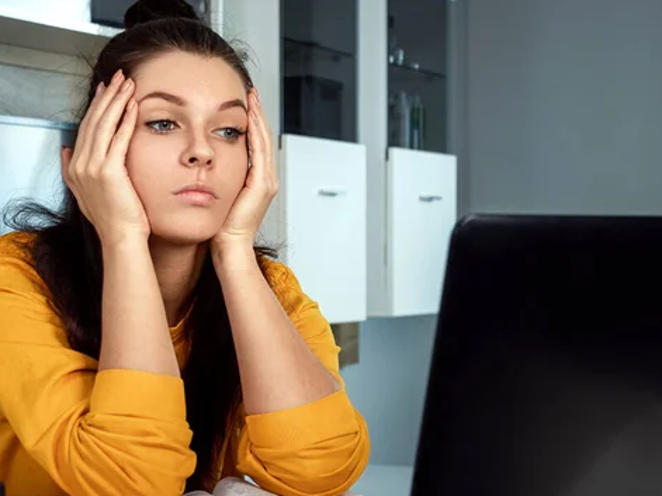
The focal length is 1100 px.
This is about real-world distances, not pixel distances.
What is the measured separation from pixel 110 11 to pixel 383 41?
1.17m

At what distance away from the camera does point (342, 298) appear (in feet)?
10.2

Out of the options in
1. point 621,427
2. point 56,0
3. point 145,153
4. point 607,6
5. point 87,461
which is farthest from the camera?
point 607,6

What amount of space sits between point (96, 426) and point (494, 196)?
3297 millimetres

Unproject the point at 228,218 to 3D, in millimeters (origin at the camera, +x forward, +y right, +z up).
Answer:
(1348, -126, 36)

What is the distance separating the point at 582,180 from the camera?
4.11 m

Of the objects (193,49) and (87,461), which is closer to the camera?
(87,461)

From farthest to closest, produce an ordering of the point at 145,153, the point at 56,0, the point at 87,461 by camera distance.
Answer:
the point at 56,0, the point at 145,153, the point at 87,461

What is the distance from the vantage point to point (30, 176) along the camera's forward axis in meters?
2.13

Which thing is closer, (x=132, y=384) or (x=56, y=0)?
(x=132, y=384)

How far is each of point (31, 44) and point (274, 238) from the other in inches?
30.5

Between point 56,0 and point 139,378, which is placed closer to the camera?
point 139,378

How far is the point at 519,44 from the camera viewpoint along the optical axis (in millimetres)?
4184

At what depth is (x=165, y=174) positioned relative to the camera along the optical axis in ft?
4.20

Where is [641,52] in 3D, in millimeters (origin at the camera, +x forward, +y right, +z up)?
(4000, 1125, 708)

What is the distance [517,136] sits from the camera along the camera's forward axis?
421 centimetres

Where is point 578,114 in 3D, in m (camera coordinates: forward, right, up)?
(4.12, 0.92, 0.50)

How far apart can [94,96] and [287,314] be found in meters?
0.37

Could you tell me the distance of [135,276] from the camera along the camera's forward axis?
119 cm

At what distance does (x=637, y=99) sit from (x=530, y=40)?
46 centimetres

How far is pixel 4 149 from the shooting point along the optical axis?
2.08 meters

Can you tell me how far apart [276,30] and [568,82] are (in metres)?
1.66

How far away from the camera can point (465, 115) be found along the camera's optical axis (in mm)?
4267
